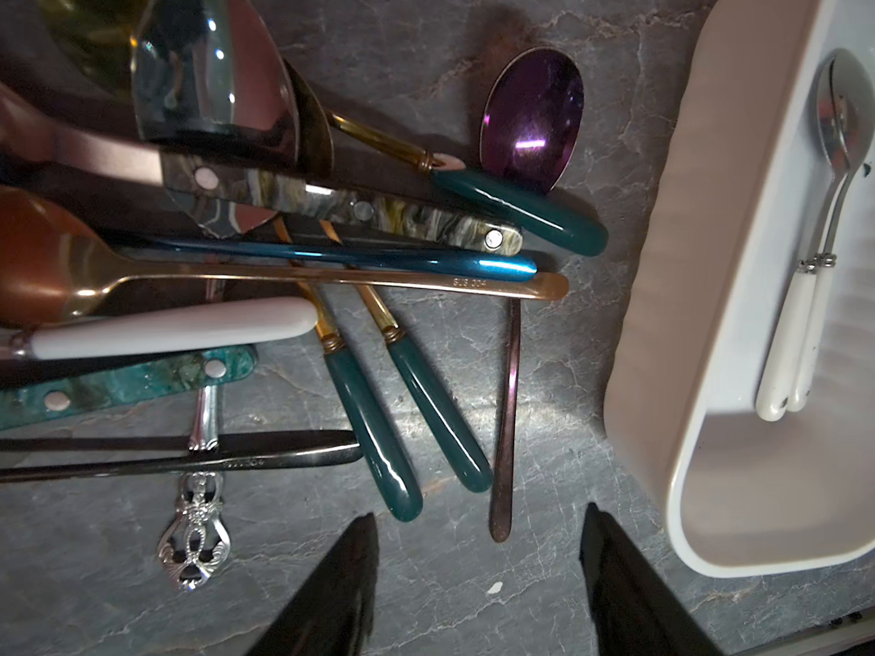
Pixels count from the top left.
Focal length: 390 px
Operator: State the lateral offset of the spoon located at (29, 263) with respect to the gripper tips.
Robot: left by 5 inches
